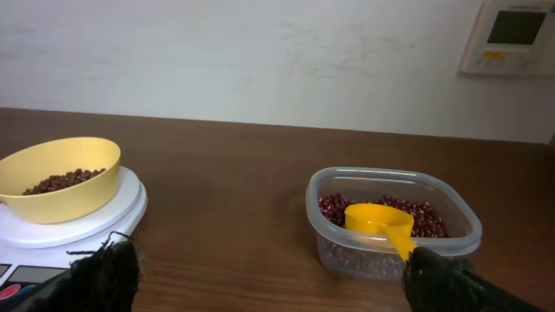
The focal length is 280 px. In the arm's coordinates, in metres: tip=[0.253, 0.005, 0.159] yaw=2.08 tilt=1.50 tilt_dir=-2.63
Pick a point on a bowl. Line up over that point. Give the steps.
Bowl: pixel (60, 204)
Going straight down, the gripper lands: below the image
Gap right in the image ≈ -0.201 m
Gap up in the image ≈ 0.142 m
Image right, in the arm's axes = (cos(yaw), sin(yaw)) = (cos(2.08), sin(2.08)) = (-0.487, 0.873)
Image up, in the arm's axes = (-sin(yaw), cos(yaw)) = (-0.873, -0.487)
Move = gap right × image right + gap up × image up = -0.201 × (-0.487, 0.873) + 0.142 × (-0.873, -0.487) = (-0.026, -0.245) m
New position = tip + move = (0.253, 0.005) + (-0.026, -0.245) = (0.227, -0.240) m
Distance to move = √((-0.026)² + (-0.245)²) = 0.246 m
Lined up to begin with (within 0.02 m)? 0.246 ≥ 0.02, so no
